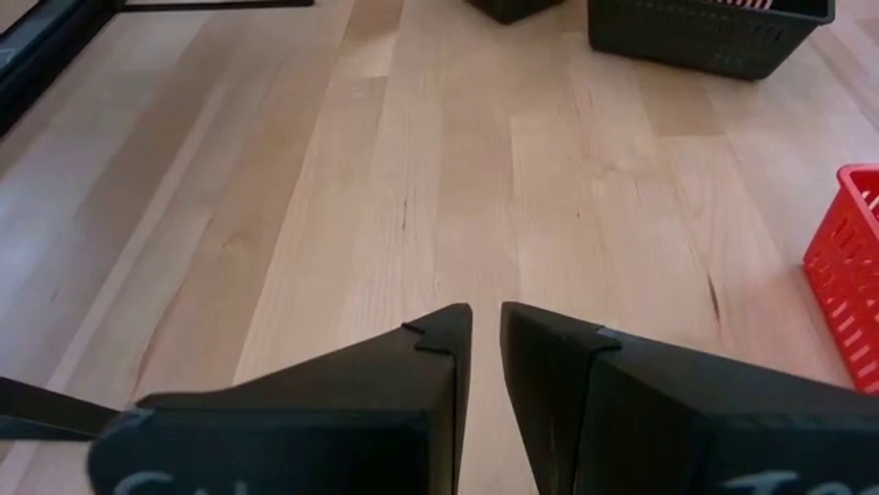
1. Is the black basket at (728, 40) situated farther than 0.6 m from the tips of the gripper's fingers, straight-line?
no
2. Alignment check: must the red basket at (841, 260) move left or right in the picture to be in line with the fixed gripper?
left
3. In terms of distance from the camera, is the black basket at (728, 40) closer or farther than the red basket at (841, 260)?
farther
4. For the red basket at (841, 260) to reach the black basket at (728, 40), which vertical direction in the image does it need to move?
up
